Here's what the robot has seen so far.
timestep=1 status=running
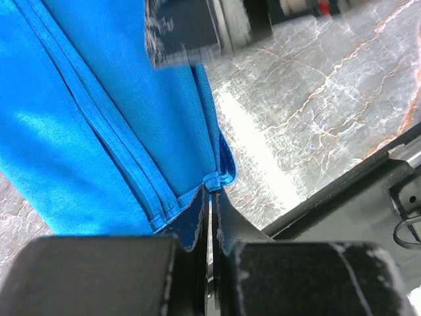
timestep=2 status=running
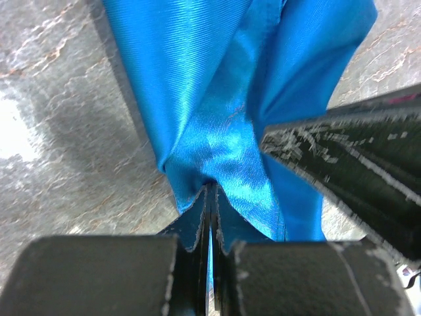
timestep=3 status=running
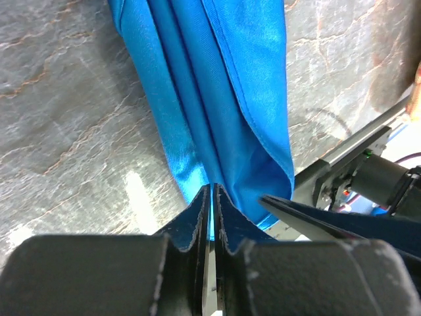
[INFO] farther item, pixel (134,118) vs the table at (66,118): pixel (134,118)
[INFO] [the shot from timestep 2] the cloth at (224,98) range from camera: 134 mm
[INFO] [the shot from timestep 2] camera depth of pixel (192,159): 136 mm
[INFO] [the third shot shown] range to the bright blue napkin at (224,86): 132 mm
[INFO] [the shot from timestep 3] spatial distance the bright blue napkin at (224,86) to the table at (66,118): 75 mm
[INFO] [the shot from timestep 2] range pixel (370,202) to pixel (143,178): 104 mm
